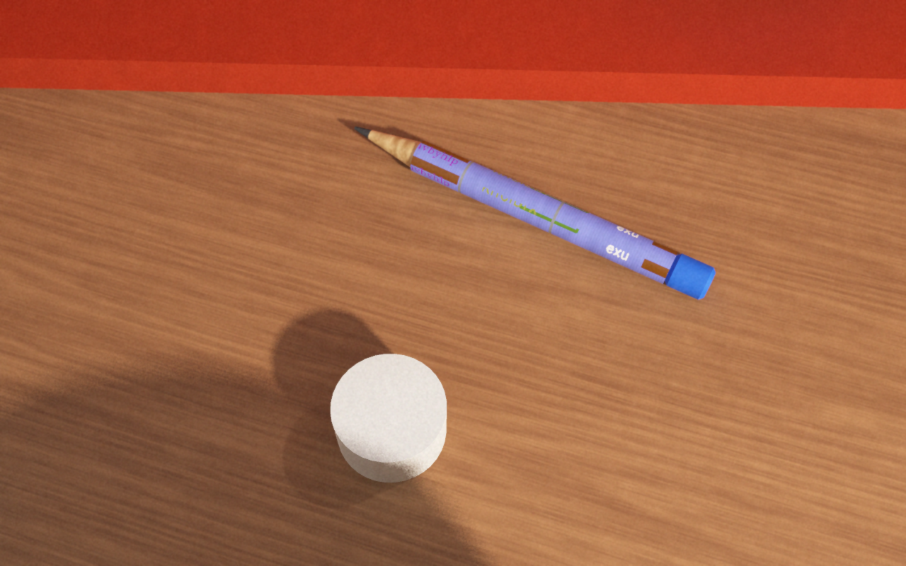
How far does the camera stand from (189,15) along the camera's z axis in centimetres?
24.5

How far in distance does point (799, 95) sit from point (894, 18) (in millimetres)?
38

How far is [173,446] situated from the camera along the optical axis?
0.19 m

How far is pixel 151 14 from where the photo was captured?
24.5 centimetres

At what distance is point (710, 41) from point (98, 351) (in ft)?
0.60

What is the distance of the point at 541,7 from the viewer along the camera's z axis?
249 millimetres

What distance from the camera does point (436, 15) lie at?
0.25m

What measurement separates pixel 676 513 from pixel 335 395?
0.257 feet

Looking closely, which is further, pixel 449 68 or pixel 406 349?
pixel 449 68

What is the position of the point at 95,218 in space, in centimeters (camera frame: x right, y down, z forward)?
(-9.3, -1.7, 22.4)

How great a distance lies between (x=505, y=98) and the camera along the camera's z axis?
246 millimetres

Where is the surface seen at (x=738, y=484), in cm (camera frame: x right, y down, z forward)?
(6.3, 4.5, 19.1)

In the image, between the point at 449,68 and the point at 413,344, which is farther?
the point at 449,68

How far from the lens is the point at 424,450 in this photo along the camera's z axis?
7.06 inches

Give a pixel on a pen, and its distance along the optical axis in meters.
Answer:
(550, 214), 0.217 meters

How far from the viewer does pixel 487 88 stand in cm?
24.3

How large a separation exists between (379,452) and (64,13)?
0.16 m

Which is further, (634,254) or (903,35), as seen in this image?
(903,35)
